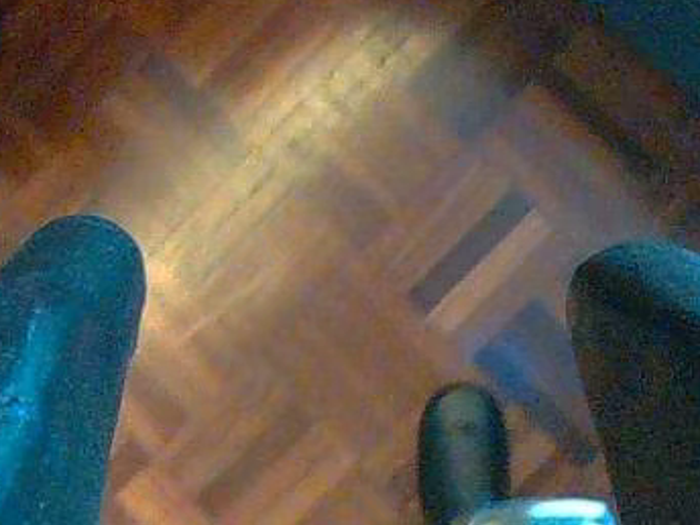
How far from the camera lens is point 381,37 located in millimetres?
685

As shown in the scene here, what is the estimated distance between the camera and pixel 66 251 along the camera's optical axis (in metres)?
0.086

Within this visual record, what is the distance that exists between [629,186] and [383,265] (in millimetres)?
207

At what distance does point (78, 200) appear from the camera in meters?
0.697

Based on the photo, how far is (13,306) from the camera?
7.1 centimetres

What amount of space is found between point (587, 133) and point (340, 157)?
200mm

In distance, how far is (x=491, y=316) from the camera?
0.675 meters

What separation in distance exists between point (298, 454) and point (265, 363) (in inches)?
3.10

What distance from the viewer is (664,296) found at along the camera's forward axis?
0.281ft

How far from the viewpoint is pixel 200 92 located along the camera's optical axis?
2.282ft

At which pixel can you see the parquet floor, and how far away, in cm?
(316, 110), 68.8 cm

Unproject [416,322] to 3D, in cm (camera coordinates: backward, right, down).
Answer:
(-67.8, 5.2, 4.8)

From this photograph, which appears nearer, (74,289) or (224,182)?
(74,289)

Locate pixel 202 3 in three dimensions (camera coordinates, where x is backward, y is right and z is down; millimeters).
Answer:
(-697, -128, -224)

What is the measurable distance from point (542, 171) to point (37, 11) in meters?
0.457

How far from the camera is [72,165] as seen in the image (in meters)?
0.701

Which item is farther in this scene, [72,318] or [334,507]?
[334,507]
